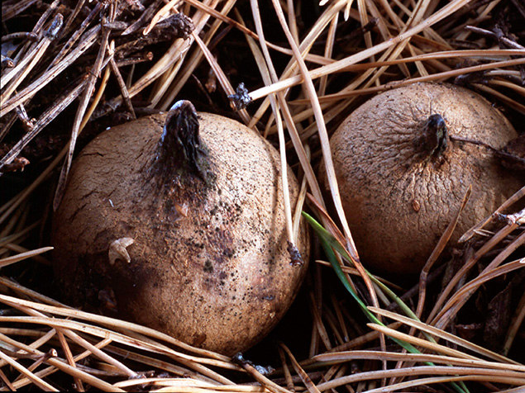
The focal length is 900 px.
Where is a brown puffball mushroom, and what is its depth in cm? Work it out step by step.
Location: (181, 229)
Endpoints: (72, 168), (295, 294)
Apparent span = sqrt((295 - 72)**2 + (294 - 168)**2) = 256 px
Actual span ~ 4.5 cm
Distance from the camera = focal length * actual span / apparent span = 900 * 4.5 / 256 = 15.8 cm
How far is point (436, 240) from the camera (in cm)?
16.8
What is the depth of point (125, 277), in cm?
15.4
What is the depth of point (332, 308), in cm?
18.0
